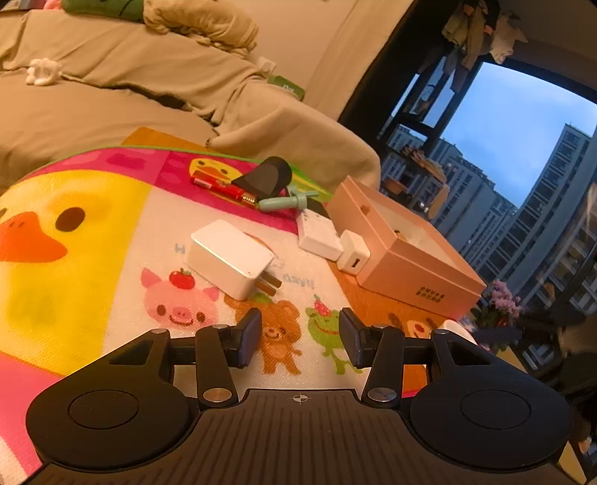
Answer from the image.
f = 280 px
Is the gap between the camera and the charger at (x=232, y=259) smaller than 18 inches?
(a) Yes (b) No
a
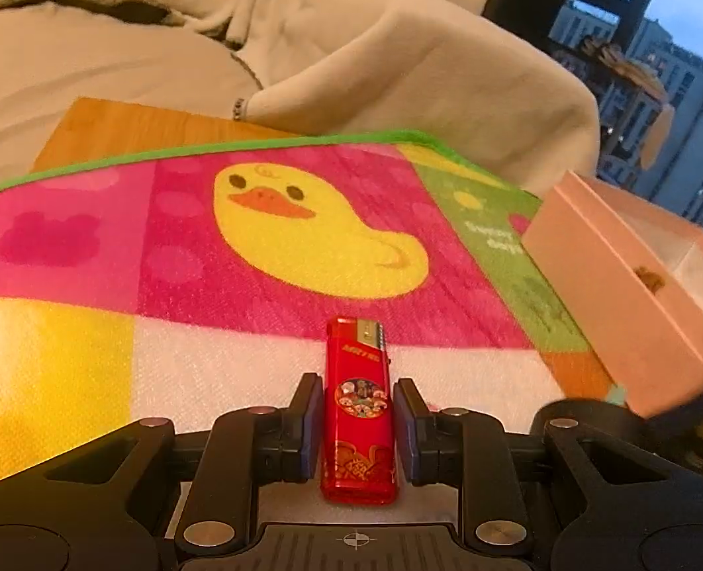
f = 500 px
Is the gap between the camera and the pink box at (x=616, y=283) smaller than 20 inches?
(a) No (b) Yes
b
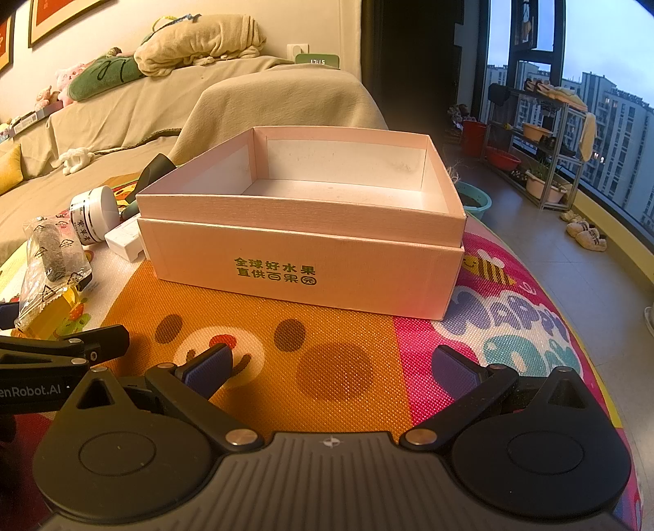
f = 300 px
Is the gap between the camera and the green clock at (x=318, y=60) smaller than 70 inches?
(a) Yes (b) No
a
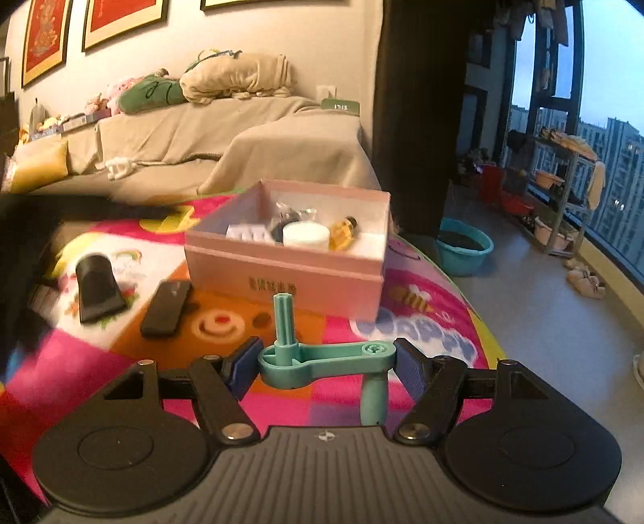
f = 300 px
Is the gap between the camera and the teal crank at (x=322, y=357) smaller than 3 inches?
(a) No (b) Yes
a
